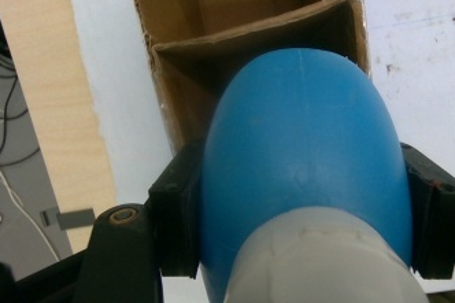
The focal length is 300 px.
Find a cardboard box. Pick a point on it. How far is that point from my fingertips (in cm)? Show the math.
Where the fingertips would meet: at (293, 156), depth ≈ 11.2 cm
Cardboard box: at (218, 18), depth ≈ 29.3 cm
Forward = object depth - fingertip depth = 29.3 - 11.2 = 18.1 cm
Right of the fingertips ≈ -5.6 cm
Down from the fingertips ≈ -12.6 cm
Straight-line distance = sqrt(forward^2 + right^2 + down^2) = sqrt(18.1^2 + (-5.6)^2 + (-12.6)^2) = 22.8 cm
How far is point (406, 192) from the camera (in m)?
0.08
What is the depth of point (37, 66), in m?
0.33
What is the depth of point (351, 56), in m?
0.15
